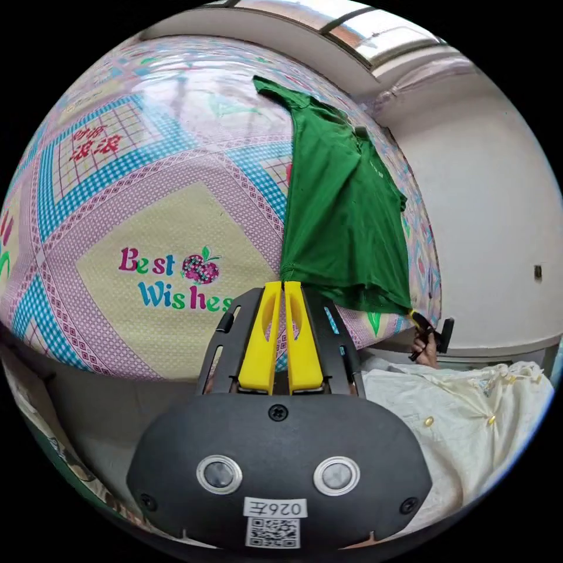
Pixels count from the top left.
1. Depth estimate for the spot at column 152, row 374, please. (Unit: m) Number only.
0.119
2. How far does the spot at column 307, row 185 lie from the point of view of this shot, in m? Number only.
0.260
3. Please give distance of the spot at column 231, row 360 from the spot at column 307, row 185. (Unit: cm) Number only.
29.5
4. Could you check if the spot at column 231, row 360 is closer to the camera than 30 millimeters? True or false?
False.
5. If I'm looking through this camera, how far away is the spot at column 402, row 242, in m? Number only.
0.473
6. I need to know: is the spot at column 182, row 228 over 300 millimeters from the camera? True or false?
False.
